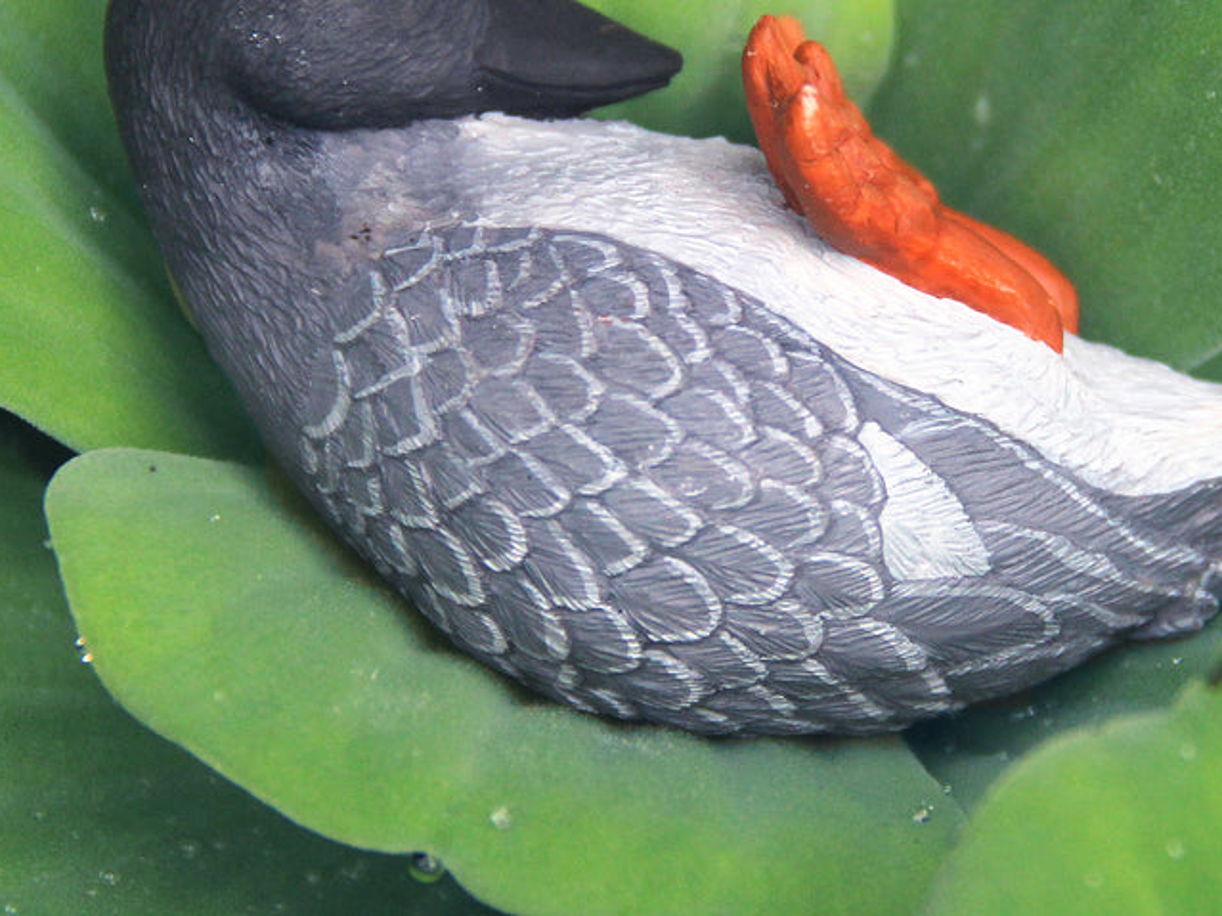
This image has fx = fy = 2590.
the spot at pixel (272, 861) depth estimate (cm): 19.7
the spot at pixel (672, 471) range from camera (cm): 17.9
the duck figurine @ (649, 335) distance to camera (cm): 18.1
